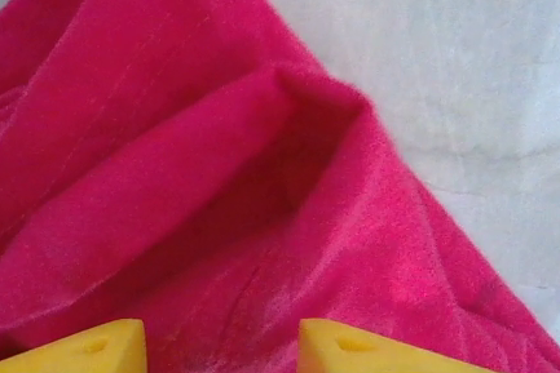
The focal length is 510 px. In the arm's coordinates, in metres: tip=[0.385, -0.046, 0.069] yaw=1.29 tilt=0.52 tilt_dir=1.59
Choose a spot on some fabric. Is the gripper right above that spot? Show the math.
Fabric: at (135, 151)
Spot straight below the gripper: (151, 262)
Gap right in the picture ≈ -0.003 m
Gap up in the picture ≈ 0.027 m
Picture right, in the arm's axes = (cos(yaw), sin(yaw)) = (cos(1.29), sin(1.29)) = (0.277, 0.961)
Picture up, in the arm's axes = (-sin(yaw), cos(yaw)) = (-0.961, 0.277)
Move = gap right · picture right + gap up · picture up = -0.003 · (0.277, 0.961) + 0.027 · (-0.961, 0.277) = (-0.027, 0.005) m
Target = tip + move = (0.385, -0.046) + (-0.027, 0.005) = (0.358, -0.041) m
Length of the move = √((-0.027)² + 0.005²) = 0.027 m
Lined up (within 0.02 m)? 0.027 ≥ 0.02, so no
